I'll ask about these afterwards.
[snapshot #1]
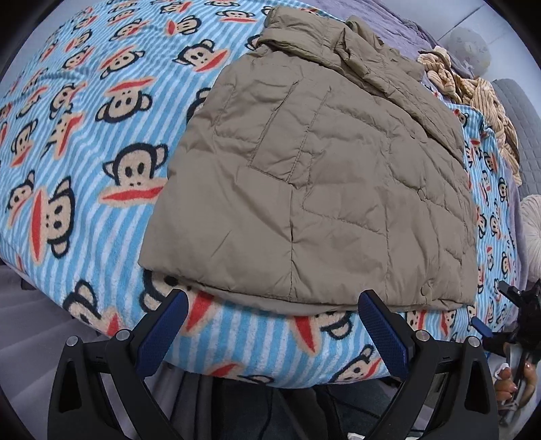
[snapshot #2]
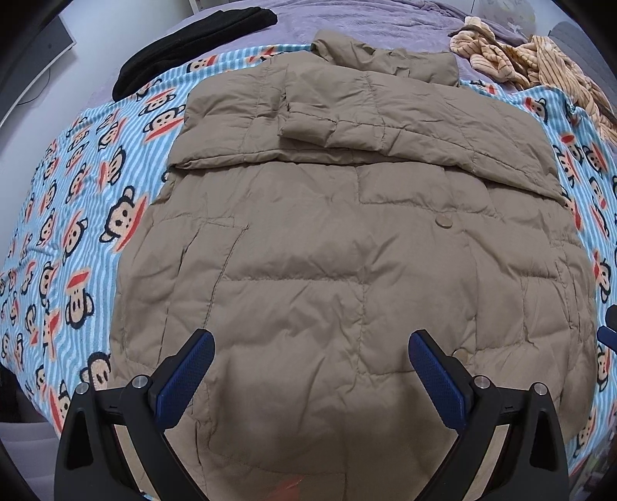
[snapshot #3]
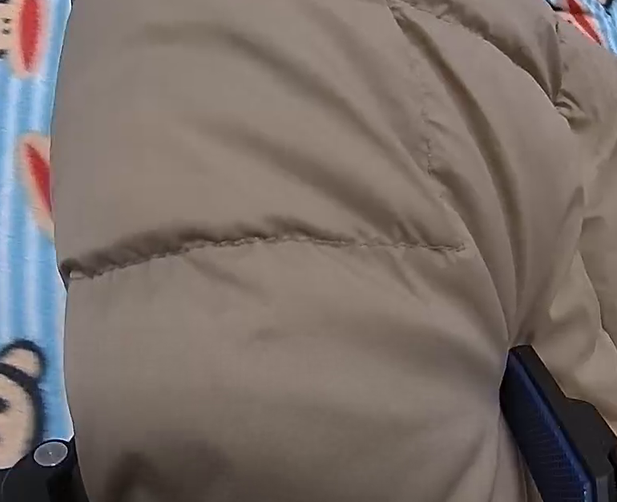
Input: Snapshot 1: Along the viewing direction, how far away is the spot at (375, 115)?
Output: About 210 millimetres.
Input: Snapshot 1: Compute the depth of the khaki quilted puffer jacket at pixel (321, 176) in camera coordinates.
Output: About 181 millimetres.
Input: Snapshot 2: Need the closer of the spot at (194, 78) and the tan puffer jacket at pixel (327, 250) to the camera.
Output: The tan puffer jacket at pixel (327, 250).
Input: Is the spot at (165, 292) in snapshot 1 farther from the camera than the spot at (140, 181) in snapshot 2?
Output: No.
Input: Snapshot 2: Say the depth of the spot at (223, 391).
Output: About 131 millimetres.
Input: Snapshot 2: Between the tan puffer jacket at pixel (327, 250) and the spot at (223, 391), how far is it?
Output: About 114 millimetres.
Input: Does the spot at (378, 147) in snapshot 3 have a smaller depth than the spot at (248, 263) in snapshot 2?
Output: Yes.
